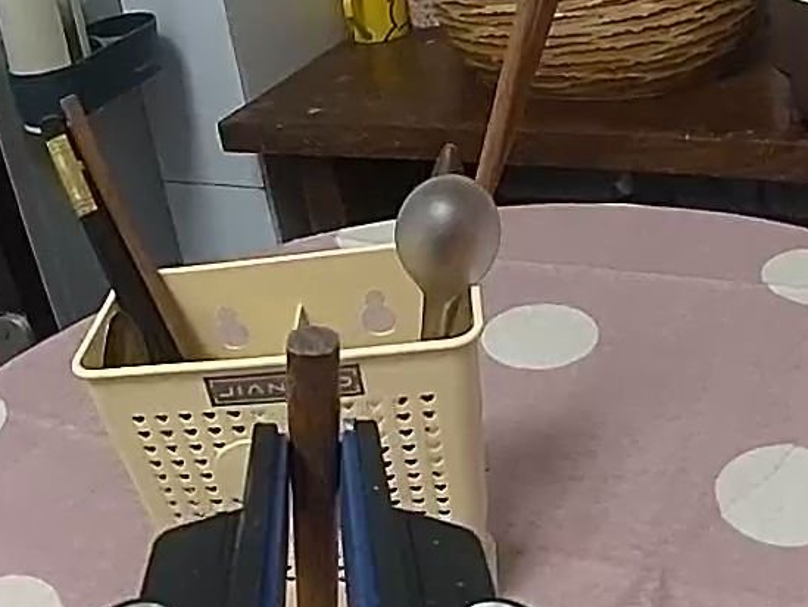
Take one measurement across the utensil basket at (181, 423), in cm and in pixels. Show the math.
Physical span ≈ 13.6 cm
Opposite edges: (84, 384), (480, 391)
Apparent span = √((480 - 84)² + (391 - 384)²) = 396 px
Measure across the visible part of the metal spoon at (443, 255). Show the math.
Physical span ≈ 3.5 cm
Opposite edges: (401, 266), (500, 241)
Apparent span = √((500 - 401)² + (266 - 241)²) = 102 px
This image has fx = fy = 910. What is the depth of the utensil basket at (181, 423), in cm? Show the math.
Distance = focal length · physical span / apparent span = 910 · 13.6 / 396 = 31.3 cm
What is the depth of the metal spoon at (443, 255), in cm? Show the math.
Distance = focal length · physical span / apparent span = 910 · 3.5 / 102 = 31.2 cm
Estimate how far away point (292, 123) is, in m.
0.977
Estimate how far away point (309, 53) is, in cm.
117.8
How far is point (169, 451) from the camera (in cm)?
31.8
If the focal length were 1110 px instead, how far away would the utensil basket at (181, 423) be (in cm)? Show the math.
Distance = focal length · physical span / apparent span = 1110 · 13.6 / 396 = 38.1 cm
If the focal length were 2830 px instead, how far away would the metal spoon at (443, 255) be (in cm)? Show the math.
Distance = focal length · physical span / apparent span = 2830 · 3.5 / 102 = 97.1 cm
